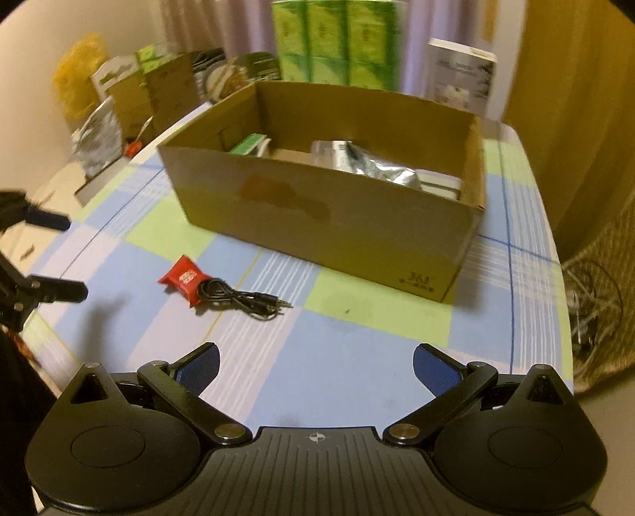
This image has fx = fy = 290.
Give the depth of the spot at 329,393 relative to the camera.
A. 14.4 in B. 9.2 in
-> B
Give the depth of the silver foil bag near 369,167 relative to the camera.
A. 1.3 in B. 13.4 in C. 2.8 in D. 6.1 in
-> B
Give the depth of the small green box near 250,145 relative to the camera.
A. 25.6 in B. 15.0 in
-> B
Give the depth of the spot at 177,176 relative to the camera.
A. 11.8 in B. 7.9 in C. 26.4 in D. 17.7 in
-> A
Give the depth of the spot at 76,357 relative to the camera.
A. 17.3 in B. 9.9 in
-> B
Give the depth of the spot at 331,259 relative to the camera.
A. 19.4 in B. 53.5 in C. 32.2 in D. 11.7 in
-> D
